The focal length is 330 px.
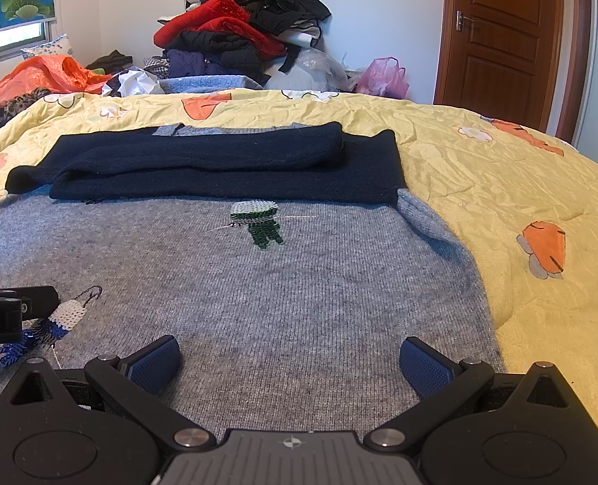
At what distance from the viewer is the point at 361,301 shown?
0.169 metres

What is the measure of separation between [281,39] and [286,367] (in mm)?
1881

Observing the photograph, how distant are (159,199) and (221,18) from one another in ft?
5.059

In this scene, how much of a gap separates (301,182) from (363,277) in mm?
114

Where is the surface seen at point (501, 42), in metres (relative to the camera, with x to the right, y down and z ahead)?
(1.377, -1.381, 1.652)

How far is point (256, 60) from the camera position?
4.890 feet

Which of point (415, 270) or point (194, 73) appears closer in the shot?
point (415, 270)

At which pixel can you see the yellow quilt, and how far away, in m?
(541, 178), 0.338 m

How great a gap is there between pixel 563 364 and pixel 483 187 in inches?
8.40

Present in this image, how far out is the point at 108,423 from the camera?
5.2 cm

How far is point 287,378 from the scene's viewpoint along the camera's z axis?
0.131 meters

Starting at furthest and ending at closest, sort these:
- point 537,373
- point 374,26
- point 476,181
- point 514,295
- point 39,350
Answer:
1. point 374,26
2. point 476,181
3. point 514,295
4. point 39,350
5. point 537,373

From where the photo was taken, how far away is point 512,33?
158.6cm

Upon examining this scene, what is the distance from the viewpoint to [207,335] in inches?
5.82

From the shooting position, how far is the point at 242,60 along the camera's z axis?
144.4 cm

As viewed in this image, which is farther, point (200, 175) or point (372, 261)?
point (200, 175)

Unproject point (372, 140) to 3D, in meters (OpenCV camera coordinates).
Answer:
(0.078, -0.110, 0.341)

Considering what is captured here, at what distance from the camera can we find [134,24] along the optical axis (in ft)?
6.692
